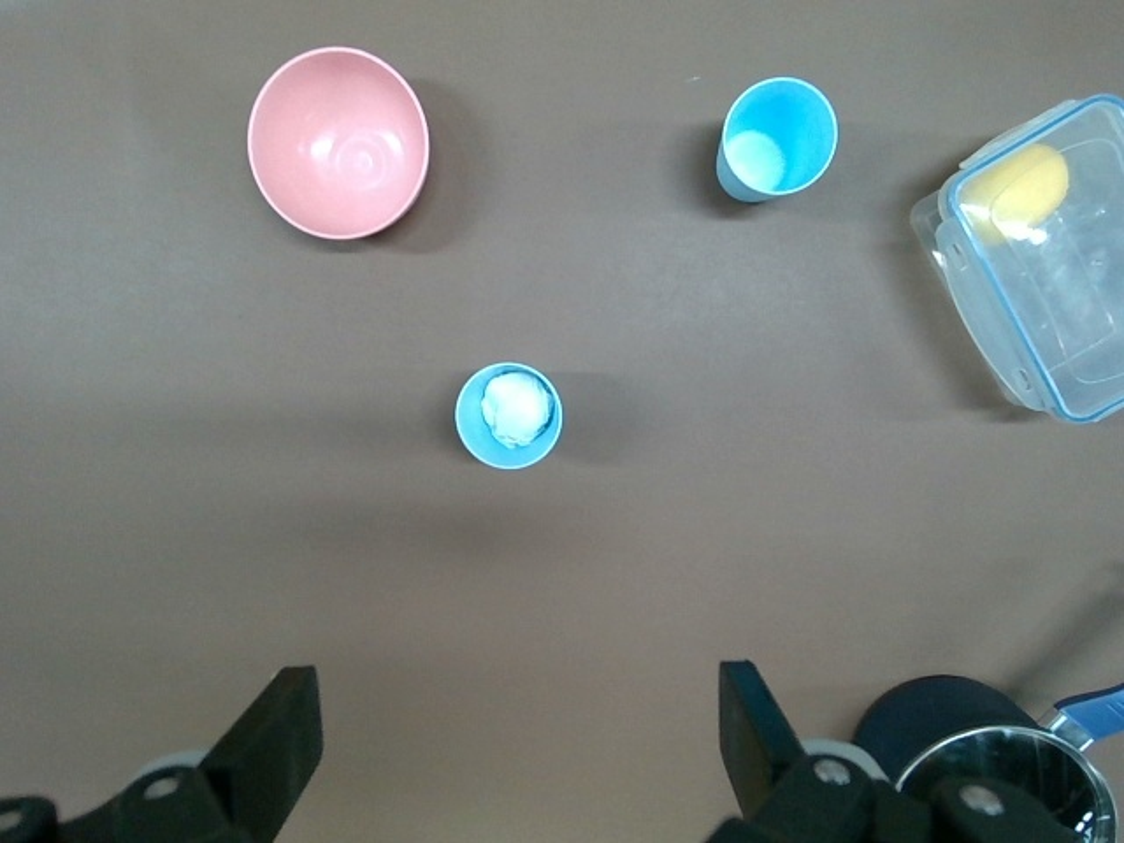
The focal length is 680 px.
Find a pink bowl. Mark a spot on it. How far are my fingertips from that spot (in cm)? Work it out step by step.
Where the fingertips would meet: pixel (521, 671), depth ≈ 16.4 cm
Pink bowl: pixel (338, 141), depth ≈ 53.8 cm
Ahead = object depth - fingertip depth = 53.8 - 16.4 = 37.4 cm
Right of the fingertips ≈ -17.1 cm
Down from the fingertips ≈ -28.5 cm
Straight-line distance = √(ahead² + right² + down²) = √(37.4² + (-17.1)² + (-28.5)²) = 50.0 cm
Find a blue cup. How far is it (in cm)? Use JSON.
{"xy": [782, 127], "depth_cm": 51.0}
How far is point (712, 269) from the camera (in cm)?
54.7
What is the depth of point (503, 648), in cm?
59.7
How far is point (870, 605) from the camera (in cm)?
57.8
